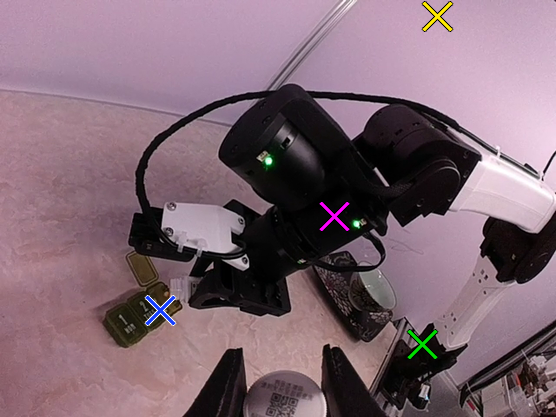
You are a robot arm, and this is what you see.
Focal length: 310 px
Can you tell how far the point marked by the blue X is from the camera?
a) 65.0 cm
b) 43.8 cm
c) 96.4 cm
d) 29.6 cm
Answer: d) 29.6 cm
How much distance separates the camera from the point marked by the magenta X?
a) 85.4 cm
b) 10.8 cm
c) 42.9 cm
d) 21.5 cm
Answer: d) 21.5 cm
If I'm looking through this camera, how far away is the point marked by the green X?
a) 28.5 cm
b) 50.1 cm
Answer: b) 50.1 cm
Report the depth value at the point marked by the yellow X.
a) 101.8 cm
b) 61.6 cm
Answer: b) 61.6 cm
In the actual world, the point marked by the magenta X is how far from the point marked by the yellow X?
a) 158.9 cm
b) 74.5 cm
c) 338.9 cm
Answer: b) 74.5 cm
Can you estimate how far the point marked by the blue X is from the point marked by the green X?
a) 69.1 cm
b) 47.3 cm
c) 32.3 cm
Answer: b) 47.3 cm
